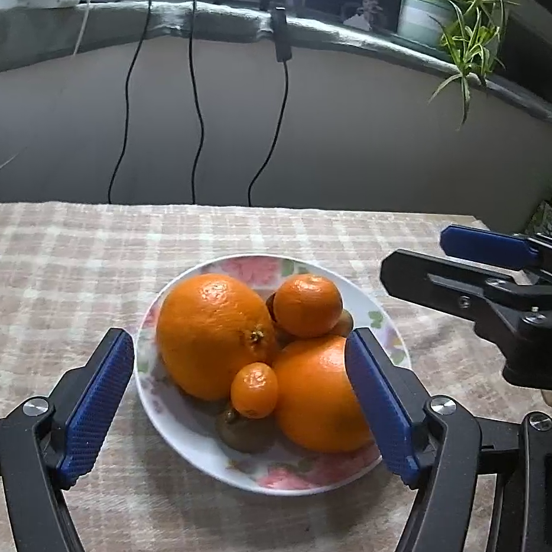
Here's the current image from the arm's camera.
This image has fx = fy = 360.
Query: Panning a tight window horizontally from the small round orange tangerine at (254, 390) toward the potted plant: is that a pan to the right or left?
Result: Right
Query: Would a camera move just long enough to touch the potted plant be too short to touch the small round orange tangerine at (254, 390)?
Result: No
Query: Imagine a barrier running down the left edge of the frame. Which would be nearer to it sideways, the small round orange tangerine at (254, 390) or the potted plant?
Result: The small round orange tangerine
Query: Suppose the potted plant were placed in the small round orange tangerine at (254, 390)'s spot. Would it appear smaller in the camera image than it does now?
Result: No
